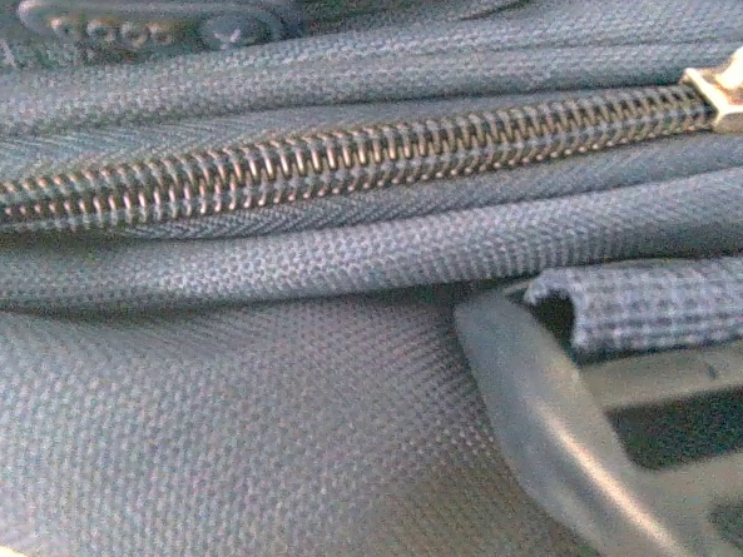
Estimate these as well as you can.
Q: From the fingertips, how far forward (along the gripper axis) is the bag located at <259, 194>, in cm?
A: 1.0 centimetres.
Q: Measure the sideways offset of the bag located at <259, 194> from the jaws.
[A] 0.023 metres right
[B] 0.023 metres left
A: B
